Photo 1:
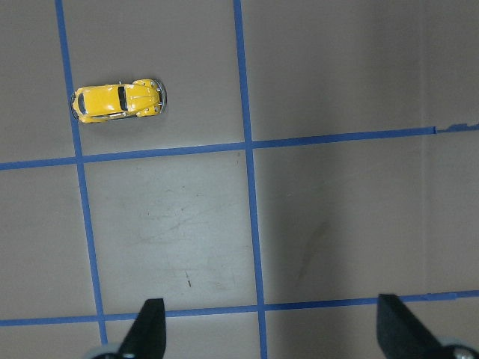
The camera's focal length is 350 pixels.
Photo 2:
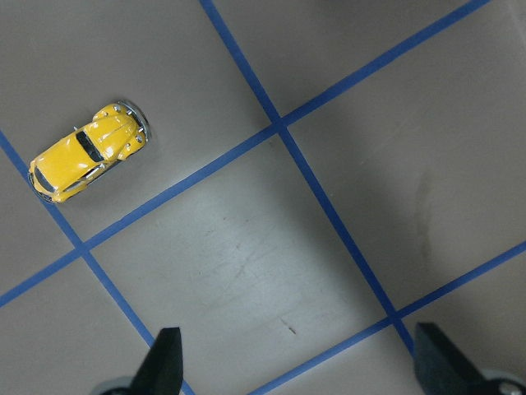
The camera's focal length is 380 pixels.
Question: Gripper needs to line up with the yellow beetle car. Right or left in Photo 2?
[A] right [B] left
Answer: [B]

